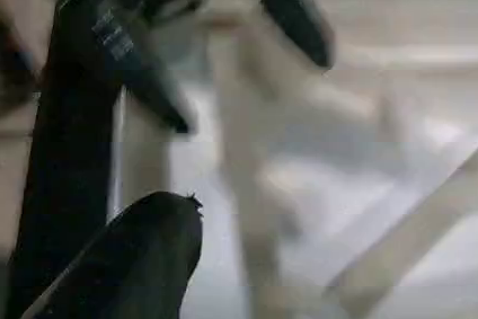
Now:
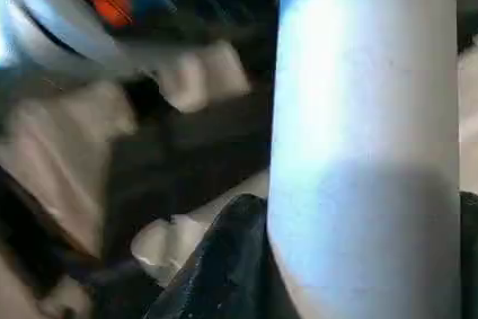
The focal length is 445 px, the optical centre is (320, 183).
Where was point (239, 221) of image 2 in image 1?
on the gripper
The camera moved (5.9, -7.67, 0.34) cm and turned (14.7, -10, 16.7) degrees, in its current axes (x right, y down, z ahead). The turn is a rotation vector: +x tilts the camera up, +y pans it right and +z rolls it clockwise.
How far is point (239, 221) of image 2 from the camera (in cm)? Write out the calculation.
In image 1: it moves with the camera, so can't triangulate
Depth by eye: about 8.8 cm
